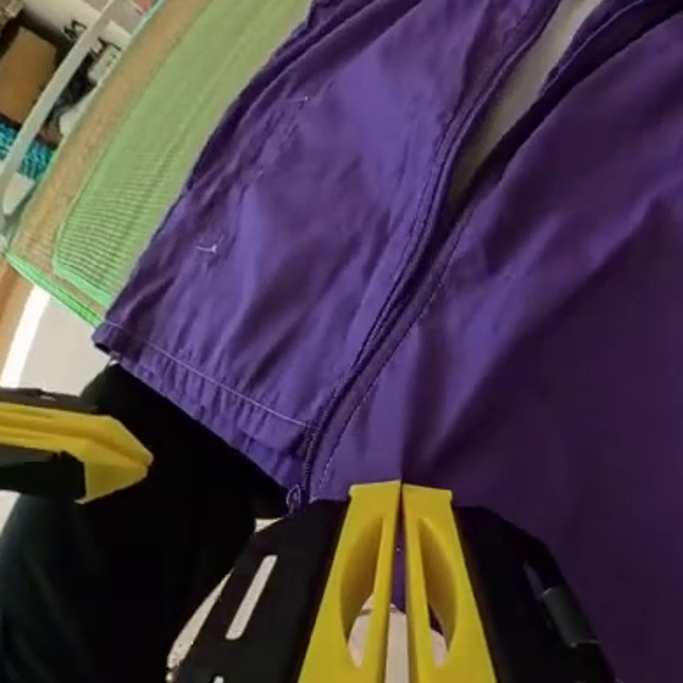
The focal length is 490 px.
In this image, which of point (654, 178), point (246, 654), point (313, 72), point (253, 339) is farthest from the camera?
point (313, 72)

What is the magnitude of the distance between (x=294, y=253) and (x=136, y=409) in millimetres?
183

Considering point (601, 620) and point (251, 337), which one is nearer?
point (601, 620)

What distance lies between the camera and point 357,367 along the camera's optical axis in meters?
0.28

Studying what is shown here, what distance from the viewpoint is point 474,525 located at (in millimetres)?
95

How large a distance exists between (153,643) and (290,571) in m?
0.32

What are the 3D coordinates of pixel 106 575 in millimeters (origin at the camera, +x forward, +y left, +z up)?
(320, 184, -162)

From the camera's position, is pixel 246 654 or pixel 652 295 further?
pixel 652 295

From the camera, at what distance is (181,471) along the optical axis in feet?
1.24

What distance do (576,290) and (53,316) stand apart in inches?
92.62

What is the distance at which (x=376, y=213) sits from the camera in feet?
1.07

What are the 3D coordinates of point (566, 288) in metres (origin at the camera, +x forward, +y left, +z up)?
(0.239, -0.113, 0.032)

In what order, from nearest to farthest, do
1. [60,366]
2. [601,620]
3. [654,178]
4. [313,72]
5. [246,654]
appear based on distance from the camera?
1. [246,654]
2. [601,620]
3. [654,178]
4. [313,72]
5. [60,366]

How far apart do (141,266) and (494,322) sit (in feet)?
1.13

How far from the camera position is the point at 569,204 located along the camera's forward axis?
25.3 centimetres

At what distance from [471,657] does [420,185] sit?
0.29 metres

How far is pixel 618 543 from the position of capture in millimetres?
184

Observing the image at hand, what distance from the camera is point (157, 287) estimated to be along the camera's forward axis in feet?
1.44

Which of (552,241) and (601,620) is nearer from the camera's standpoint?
(601,620)

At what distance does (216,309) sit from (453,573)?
0.33 m

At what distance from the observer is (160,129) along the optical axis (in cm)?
63.3

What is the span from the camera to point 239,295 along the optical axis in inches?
14.59

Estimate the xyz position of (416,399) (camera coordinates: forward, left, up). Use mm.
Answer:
(257, -40, -30)
